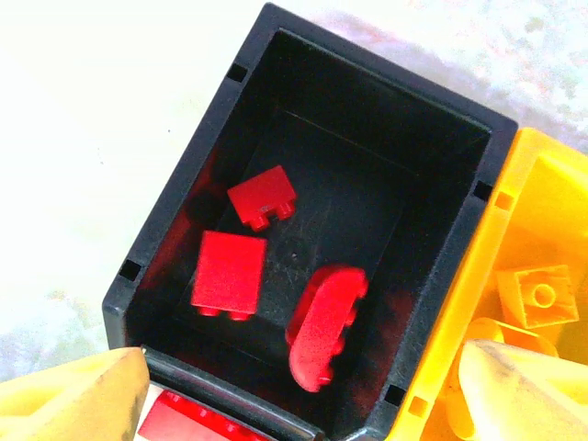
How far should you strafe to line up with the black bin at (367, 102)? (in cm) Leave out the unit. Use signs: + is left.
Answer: -3.3
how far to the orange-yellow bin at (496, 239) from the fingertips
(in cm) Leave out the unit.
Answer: 10.0
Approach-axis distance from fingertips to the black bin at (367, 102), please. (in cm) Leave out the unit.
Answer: 11.2
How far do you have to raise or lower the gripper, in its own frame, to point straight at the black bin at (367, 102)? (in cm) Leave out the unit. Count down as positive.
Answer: -5.2
